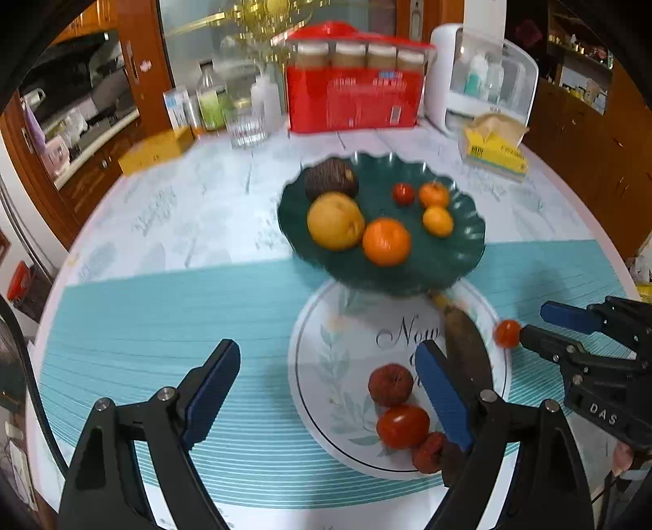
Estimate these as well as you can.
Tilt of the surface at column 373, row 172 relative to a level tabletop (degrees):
25
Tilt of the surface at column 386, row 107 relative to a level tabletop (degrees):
82
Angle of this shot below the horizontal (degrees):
52
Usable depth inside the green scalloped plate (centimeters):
2.0
